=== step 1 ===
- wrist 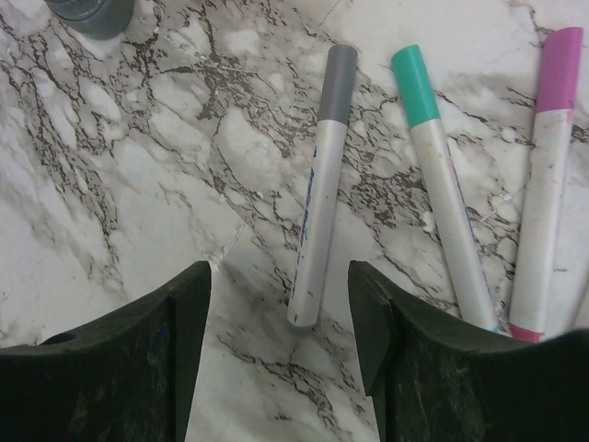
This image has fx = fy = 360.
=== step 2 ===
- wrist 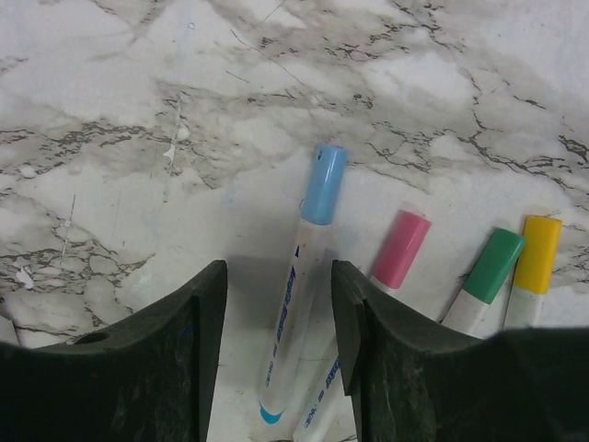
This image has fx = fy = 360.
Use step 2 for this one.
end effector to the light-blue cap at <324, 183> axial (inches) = 0.8
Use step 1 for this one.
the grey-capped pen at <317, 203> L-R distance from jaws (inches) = right: 0.6
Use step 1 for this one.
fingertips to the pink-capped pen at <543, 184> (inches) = 4.3
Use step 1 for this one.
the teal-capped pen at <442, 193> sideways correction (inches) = right: 2.6
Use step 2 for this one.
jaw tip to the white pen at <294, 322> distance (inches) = 1.0
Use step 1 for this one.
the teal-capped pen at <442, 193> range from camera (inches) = 5.7
